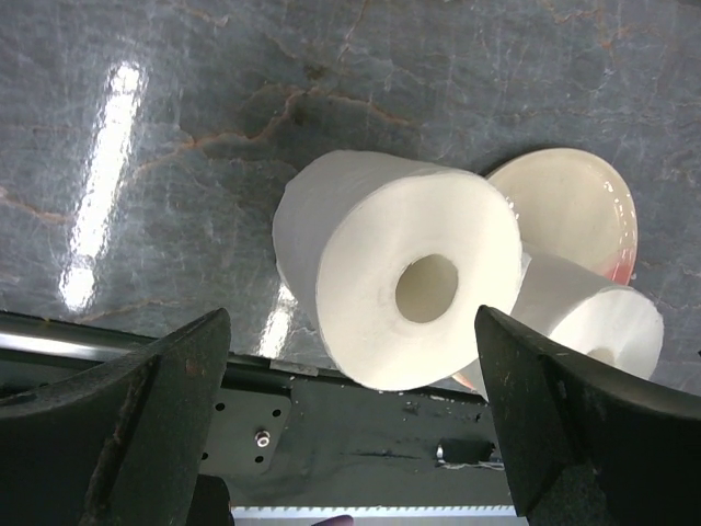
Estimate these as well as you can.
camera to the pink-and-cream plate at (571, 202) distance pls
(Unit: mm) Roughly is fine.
roughly 341mm
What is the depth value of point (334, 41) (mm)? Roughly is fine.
roughly 248mm
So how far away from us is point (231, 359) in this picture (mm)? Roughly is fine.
roughly 292mm
